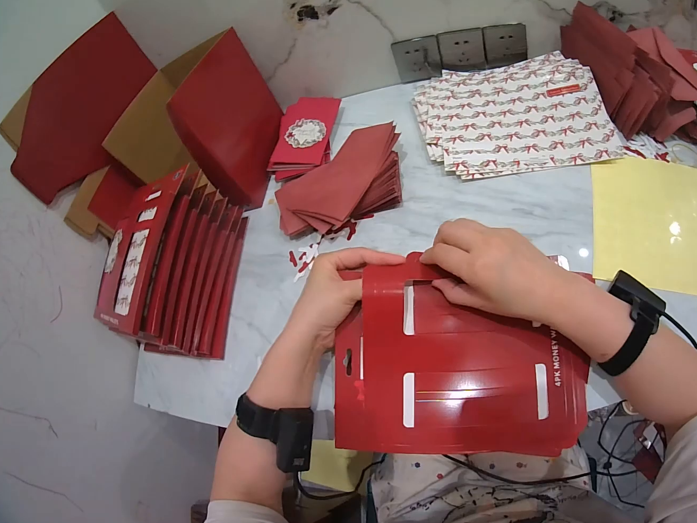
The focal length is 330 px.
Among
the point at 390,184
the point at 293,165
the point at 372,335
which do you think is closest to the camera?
the point at 372,335

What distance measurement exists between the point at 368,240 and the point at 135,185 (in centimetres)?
42.6

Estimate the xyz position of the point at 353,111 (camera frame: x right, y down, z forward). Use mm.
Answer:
(3, -283, 575)

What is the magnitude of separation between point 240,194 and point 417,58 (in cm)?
39.8

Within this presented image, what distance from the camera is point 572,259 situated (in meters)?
0.305

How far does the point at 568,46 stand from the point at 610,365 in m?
0.553

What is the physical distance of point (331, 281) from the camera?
0.324 metres

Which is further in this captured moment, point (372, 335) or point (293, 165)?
point (293, 165)

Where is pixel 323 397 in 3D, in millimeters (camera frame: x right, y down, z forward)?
(-31, 155, 350)

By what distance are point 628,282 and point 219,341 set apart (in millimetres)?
507

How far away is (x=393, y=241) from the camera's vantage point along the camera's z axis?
0.407 meters

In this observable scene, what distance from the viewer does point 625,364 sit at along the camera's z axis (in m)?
0.197

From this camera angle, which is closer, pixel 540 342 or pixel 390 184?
pixel 540 342

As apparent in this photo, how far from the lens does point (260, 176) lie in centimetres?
53.9

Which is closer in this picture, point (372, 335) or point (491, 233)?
point (491, 233)

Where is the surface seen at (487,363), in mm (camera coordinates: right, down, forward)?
(136, 105, 297)

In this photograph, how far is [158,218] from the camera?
372 millimetres

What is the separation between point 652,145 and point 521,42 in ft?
0.999

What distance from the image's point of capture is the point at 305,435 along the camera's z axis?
27.0 centimetres

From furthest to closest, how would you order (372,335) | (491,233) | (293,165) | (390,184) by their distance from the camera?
(293,165), (390,184), (372,335), (491,233)

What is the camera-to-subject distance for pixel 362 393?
319mm

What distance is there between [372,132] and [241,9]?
0.396 metres

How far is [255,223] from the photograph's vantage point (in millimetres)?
516
